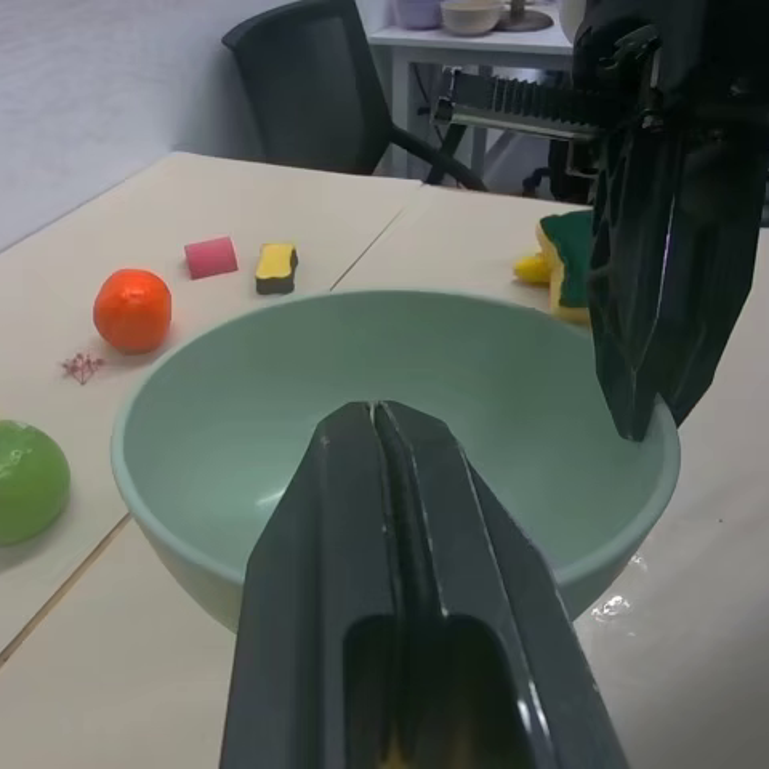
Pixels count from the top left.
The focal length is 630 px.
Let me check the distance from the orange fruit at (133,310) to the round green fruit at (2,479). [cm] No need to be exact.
The distance is about 19cm.
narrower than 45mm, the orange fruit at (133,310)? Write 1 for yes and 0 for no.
0
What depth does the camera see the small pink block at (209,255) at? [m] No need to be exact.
It's about 0.63m away.
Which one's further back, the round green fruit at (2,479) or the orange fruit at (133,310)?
The orange fruit is further.
